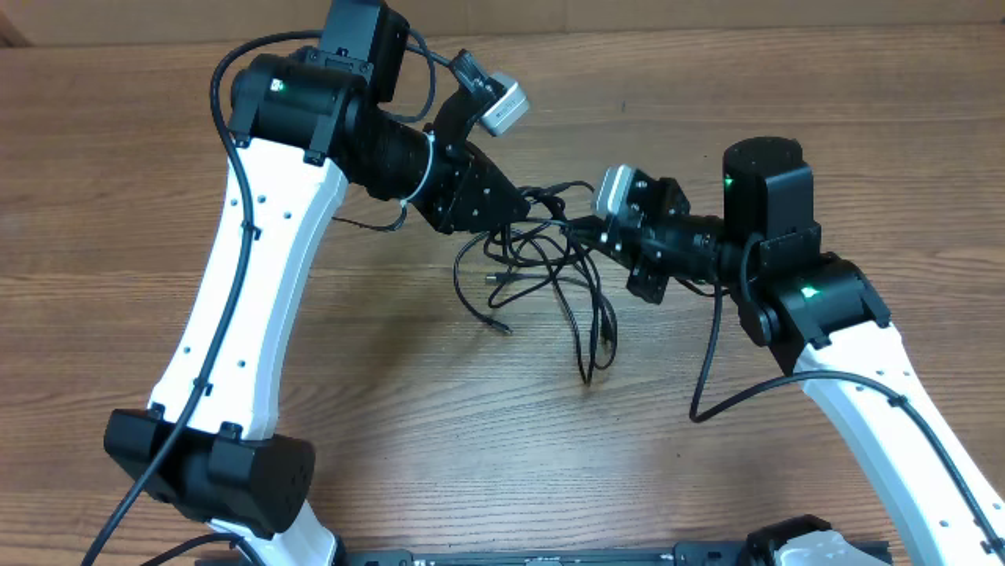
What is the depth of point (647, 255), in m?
0.61
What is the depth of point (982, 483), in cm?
43.0
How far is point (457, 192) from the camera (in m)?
0.55
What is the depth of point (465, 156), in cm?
55.4
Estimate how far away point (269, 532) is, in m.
0.47
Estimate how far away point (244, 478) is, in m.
0.40
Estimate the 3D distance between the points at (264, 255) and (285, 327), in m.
0.05
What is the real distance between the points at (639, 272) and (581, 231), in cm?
8.0
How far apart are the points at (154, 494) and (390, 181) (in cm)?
27.0
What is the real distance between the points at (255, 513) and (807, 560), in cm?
47.1
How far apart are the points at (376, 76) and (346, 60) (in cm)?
2.8
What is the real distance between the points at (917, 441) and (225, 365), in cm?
42.4
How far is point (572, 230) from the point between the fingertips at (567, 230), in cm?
1.5
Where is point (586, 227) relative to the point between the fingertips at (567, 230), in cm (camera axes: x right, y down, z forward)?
1.6, -0.1, -2.2
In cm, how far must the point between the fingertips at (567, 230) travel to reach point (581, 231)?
2.8
